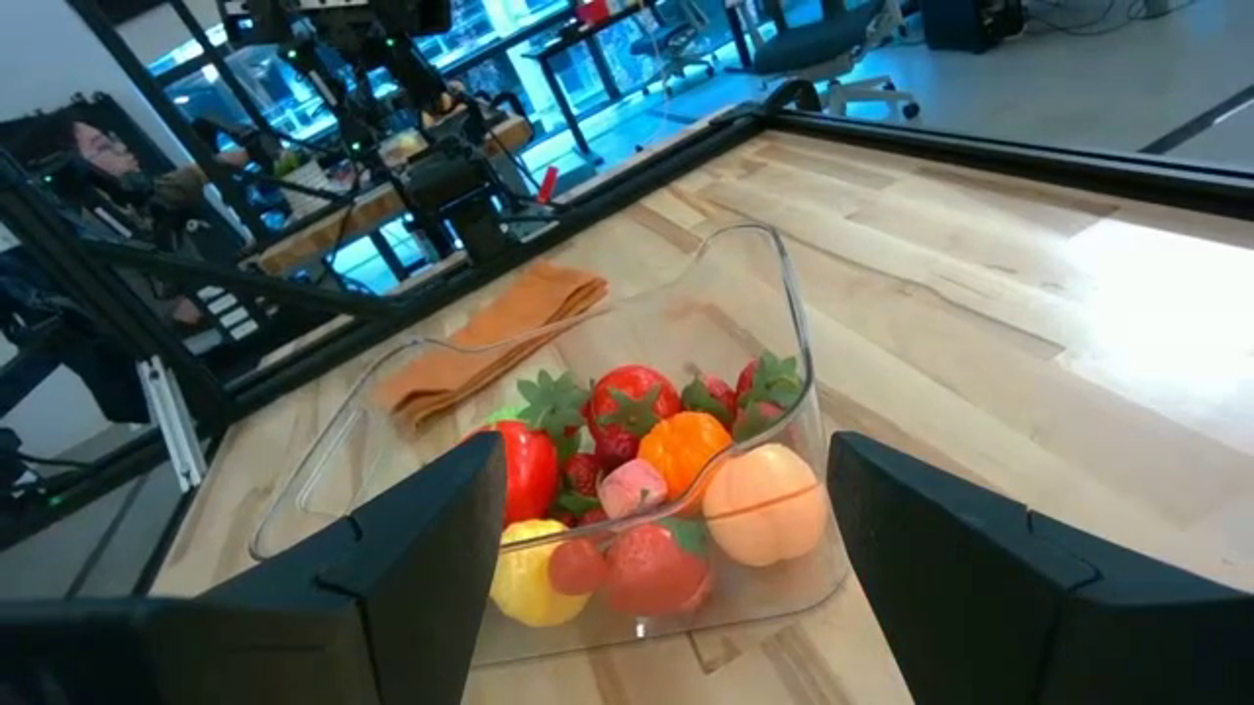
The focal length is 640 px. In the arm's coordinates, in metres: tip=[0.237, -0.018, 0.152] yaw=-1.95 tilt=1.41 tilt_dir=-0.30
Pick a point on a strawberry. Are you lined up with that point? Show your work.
Strawberry: pixel (580, 469)
Spot straight below the gripper: below the image
Gap right in the image ≈ -0.096 m
Gap up in the image ≈ 0.177 m
Image right, in the arm's axes = (cos(yaw), sin(yaw)) = (cos(-1.95), sin(-1.95)) = (-0.370, -0.929)
Image up, in the arm's axes = (-sin(yaw), cos(yaw)) = (0.929, -0.370)
Move = gap right * image right + gap up * image up = -0.096 * (-0.370, -0.929) + 0.177 * (0.929, -0.370) = (0.200, 0.024) m
Target = tip + move = (0.237, -0.018) + (0.200, 0.024) = (0.437, 0.006) m
Distance to move = sqrt(0.200^2 + 0.024^2) = 0.201 m
Lined up (within 0.02 m)? 0.201 >= 0.02, so no
